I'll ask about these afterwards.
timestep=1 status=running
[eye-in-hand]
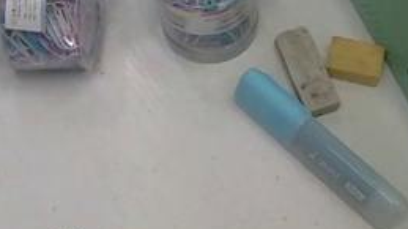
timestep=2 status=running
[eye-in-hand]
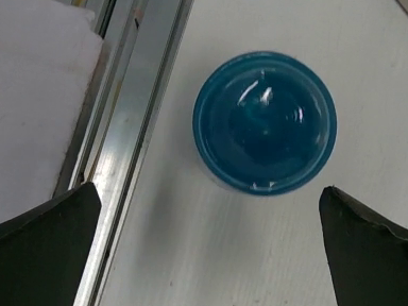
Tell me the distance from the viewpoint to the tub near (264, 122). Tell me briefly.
The z-distance from the camera to the tub near (264, 122) is 185 millimeters.

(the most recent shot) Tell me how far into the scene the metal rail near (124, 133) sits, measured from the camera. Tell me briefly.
The metal rail near (124, 133) is at a depth of 251 millimeters.

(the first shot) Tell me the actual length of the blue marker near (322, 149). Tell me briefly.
Physically, the blue marker near (322, 149) is about 118 millimeters in length.

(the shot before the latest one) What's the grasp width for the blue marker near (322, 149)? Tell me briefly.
A grasp on the blue marker near (322, 149) requires a jaw opening of about 24 millimeters.

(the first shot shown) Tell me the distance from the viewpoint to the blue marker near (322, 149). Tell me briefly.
The z-distance from the camera to the blue marker near (322, 149) is 334 millimeters.

